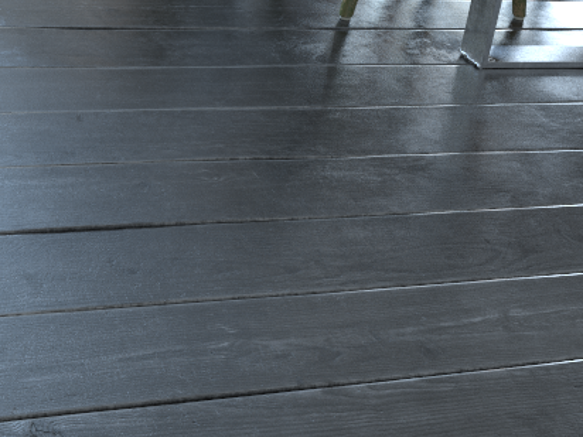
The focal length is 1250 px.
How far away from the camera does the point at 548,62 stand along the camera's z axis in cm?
230

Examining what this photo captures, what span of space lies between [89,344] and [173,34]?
0.97 meters

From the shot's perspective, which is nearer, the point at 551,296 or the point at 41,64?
the point at 551,296

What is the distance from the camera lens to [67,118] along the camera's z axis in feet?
5.90

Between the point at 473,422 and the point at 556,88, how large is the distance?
1.05 meters

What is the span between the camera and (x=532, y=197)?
71.2 inches

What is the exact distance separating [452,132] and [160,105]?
462mm

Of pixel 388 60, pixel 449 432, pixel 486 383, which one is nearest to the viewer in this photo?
pixel 449 432

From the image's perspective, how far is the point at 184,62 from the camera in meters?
2.08

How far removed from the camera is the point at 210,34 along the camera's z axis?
86.8 inches

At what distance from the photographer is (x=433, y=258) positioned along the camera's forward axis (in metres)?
1.60

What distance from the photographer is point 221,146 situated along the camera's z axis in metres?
1.80

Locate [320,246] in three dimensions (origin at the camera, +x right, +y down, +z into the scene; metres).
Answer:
(0.04, 0.03, 1.58)

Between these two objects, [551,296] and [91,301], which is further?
[551,296]

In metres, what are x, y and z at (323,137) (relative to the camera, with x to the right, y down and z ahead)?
(0.05, -0.12, 1.88)

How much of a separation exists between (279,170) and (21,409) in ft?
2.13

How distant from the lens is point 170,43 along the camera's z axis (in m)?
2.14

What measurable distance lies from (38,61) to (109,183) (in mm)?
430

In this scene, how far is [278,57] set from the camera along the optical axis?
2160mm

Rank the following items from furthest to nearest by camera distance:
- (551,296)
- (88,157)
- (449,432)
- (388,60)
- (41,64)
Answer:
(388,60) > (41,64) > (88,157) > (551,296) > (449,432)

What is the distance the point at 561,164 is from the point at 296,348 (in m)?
0.73

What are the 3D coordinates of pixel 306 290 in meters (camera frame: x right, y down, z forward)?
(0.02, 0.08, 1.48)

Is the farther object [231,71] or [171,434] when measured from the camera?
[231,71]
